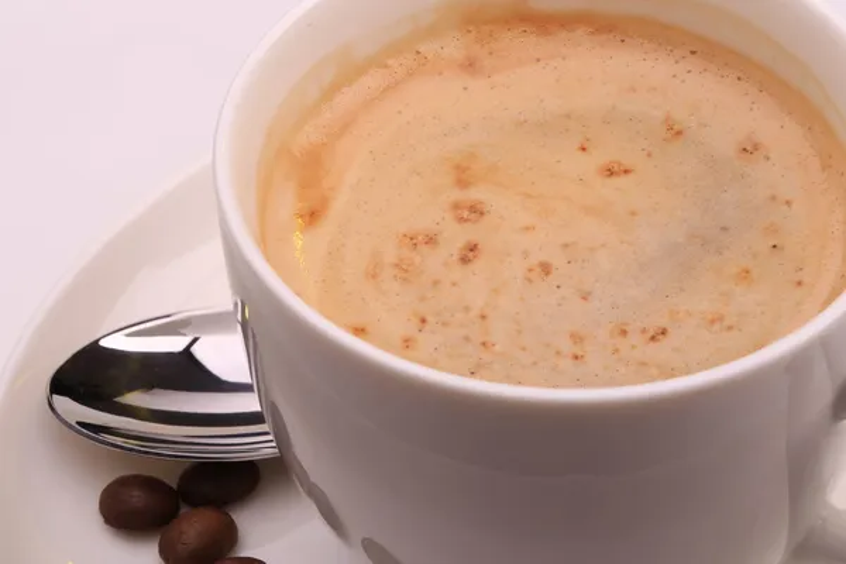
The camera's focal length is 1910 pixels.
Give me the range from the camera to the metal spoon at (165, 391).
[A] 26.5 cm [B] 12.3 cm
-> A
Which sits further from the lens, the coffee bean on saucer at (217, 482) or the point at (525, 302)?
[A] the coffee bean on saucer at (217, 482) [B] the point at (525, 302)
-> A
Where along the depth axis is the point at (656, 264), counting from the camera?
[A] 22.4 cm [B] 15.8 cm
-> A
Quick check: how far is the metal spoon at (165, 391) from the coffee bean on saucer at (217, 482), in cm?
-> 1.7 cm
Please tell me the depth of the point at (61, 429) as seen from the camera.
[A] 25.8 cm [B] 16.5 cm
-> A
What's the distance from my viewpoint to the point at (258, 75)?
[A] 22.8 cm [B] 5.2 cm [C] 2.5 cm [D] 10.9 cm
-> A
